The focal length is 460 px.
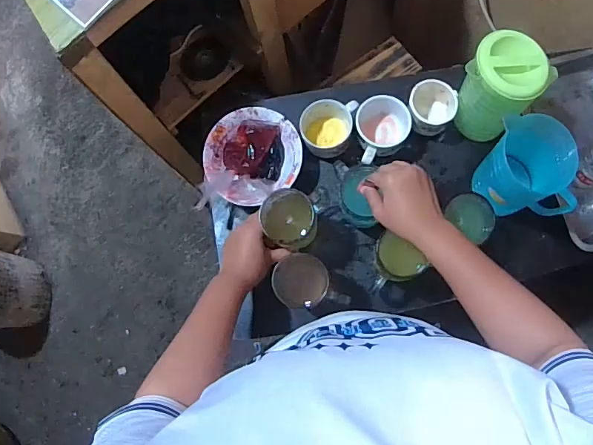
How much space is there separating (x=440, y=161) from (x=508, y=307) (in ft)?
1.16

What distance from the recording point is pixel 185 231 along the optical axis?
1.56 m

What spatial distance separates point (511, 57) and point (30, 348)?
1900 millimetres

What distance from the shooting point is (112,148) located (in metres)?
1.66

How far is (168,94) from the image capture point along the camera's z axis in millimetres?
827

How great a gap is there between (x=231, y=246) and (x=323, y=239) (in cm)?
17.2

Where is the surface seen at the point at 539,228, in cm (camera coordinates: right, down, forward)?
(40.7, 2.2, 69.5)

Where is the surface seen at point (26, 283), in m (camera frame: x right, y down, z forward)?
(-0.961, 0.251, 1.426)

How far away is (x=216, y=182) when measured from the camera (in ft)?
2.33

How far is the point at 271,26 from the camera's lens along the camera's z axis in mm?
803

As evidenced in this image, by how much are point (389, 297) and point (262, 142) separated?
318mm

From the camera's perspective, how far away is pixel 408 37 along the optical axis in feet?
4.05

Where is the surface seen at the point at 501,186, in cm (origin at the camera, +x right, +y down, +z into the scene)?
(29.2, -4.4, 60.7)

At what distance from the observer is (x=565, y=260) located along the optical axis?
0.69 m

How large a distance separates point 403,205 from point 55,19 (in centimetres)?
51.3

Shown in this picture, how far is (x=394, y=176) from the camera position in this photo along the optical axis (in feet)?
1.75

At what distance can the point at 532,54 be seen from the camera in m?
0.54

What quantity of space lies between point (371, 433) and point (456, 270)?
0.31m
